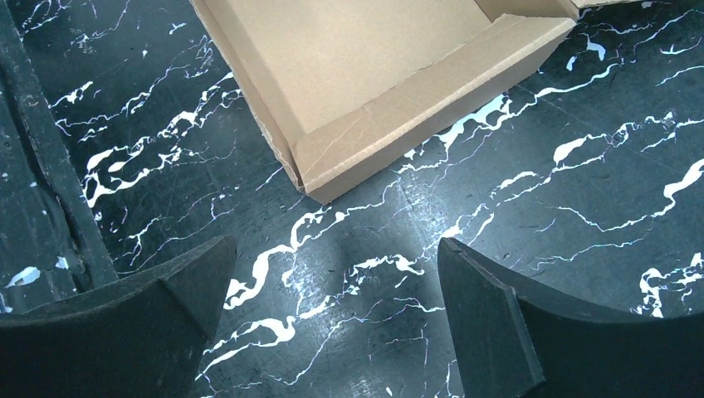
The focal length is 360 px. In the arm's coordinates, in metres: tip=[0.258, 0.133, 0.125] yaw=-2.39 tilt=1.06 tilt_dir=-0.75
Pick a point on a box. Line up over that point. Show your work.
Box: at (363, 72)
Going straight down, the gripper lands at: (358, 254)
Gap right in the image ≈ 0.006 m
Gap up in the image ≈ 0.137 m
Image right, in the arm's axes = (cos(yaw), sin(yaw)) = (cos(-2.39), sin(-2.39)) = (-0.731, -0.683)
Image up, in the arm's axes = (-sin(yaw), cos(yaw)) = (0.683, -0.731)
Move = gap right × image right + gap up × image up = 0.006 × (-0.731, -0.683) + 0.137 × (0.683, -0.731) = (0.089, -0.104) m
Target = tip + move = (0.258, 0.133) + (0.089, -0.104) = (0.347, 0.029) m
Distance to move = √(0.089² + (-0.104)²) = 0.137 m
Lined up to begin with (within 0.02 m)? 0.137 ≥ 0.02, so no
